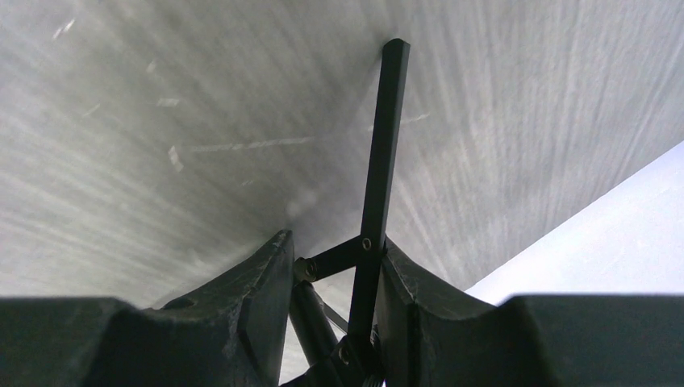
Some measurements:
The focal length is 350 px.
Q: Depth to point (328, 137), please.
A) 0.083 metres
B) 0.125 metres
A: B
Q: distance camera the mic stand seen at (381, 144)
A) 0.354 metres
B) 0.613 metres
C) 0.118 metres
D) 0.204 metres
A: C
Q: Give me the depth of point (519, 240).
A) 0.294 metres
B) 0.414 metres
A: A
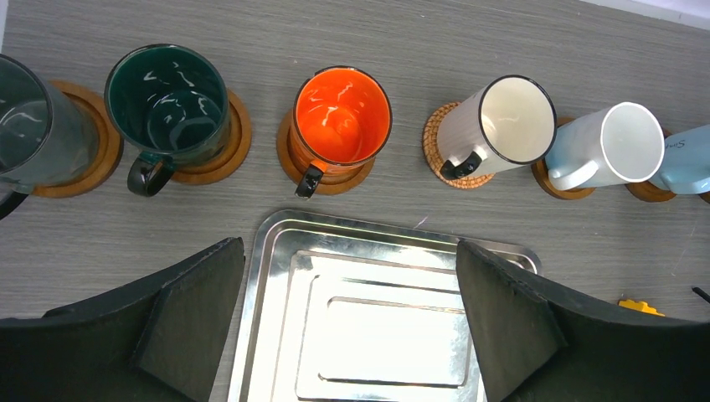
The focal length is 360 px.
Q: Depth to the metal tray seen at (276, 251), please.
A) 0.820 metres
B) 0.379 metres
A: B
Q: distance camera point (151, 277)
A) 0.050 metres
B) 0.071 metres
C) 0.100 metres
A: C
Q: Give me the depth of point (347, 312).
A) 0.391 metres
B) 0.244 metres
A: A
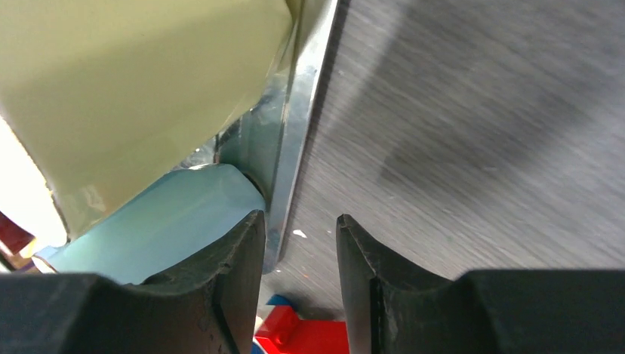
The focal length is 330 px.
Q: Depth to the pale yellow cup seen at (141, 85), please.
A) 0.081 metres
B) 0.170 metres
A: A
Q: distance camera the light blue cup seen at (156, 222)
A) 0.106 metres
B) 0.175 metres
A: B
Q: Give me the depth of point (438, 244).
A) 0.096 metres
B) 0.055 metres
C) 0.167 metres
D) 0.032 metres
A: C
